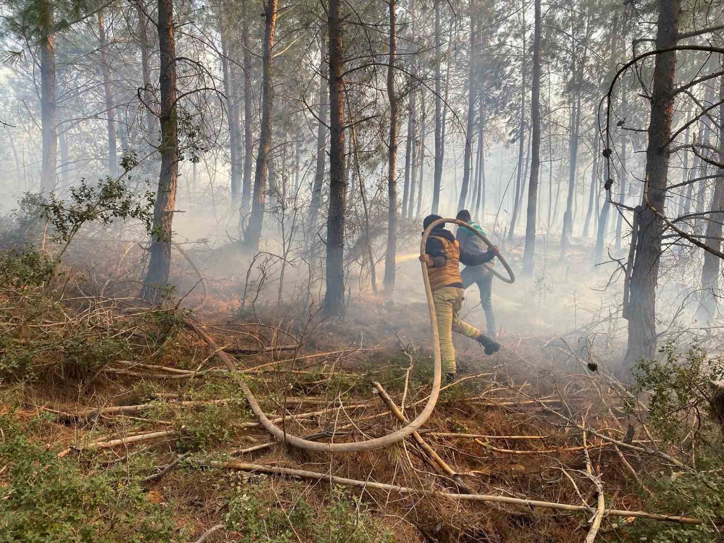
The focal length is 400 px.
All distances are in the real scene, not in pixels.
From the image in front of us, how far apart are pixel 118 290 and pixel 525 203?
71541 millimetres

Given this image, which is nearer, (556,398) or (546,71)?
(556,398)

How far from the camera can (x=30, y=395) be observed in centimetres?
333

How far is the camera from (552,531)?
2.60 metres

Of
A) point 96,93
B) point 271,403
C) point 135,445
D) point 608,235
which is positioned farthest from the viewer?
point 608,235

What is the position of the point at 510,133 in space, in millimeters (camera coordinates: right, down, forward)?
(7803, -7278, 21156)

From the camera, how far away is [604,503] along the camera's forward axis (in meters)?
2.61

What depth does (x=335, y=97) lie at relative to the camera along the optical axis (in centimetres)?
736

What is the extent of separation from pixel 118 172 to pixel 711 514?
2949cm

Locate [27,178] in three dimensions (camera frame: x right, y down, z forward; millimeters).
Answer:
(-29772, -8314, 35750)

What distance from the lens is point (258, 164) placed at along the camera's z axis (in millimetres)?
11586

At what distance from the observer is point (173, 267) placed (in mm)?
10281

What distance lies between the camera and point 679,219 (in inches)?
177

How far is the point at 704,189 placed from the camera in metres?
10.4

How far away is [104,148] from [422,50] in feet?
97.9

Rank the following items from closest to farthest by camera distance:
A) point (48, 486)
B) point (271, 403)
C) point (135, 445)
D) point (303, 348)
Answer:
point (48, 486), point (135, 445), point (271, 403), point (303, 348)

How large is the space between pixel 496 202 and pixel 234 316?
185 feet

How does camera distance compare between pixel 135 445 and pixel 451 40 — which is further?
pixel 451 40

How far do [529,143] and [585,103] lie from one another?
4.72 metres

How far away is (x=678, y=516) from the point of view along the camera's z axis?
7.90ft

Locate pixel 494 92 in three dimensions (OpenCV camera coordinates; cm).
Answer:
(714, -966, 2169)

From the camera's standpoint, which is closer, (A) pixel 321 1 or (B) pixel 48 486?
(B) pixel 48 486

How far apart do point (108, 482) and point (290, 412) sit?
1.52 metres
